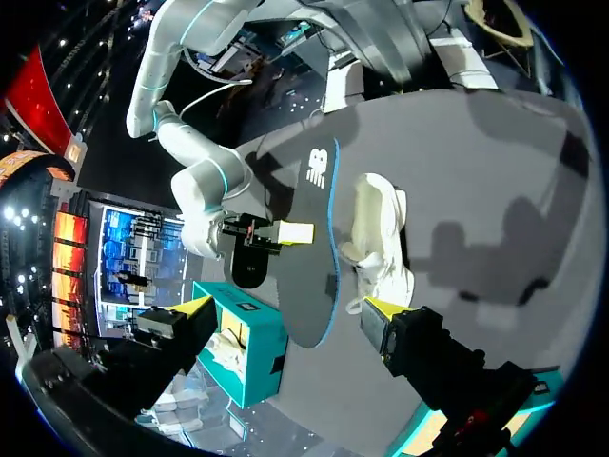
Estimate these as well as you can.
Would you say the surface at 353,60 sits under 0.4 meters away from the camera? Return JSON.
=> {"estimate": false}
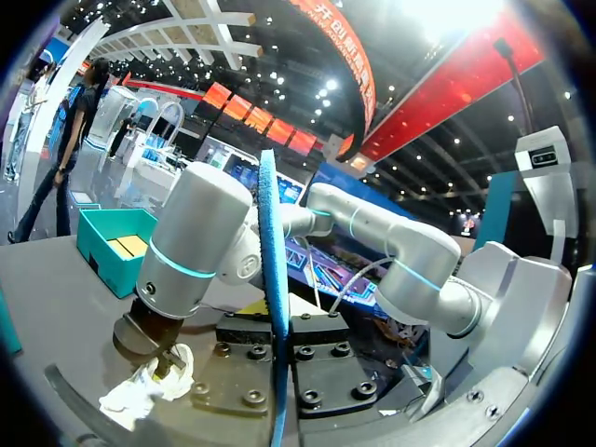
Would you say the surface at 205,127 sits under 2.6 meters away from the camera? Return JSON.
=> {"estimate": false}
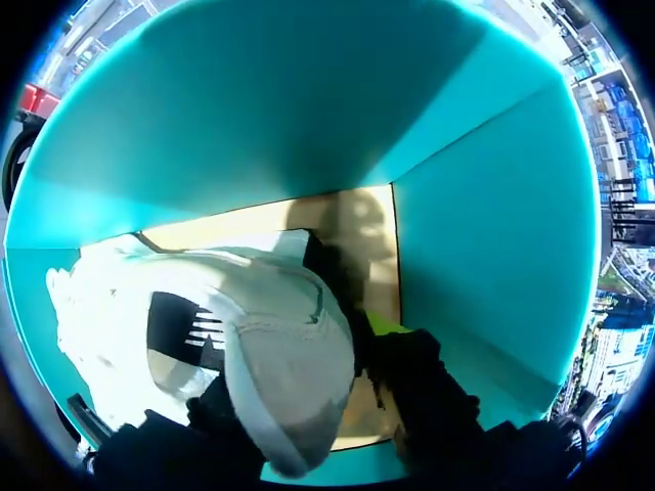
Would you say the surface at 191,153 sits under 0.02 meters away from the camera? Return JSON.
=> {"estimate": false}
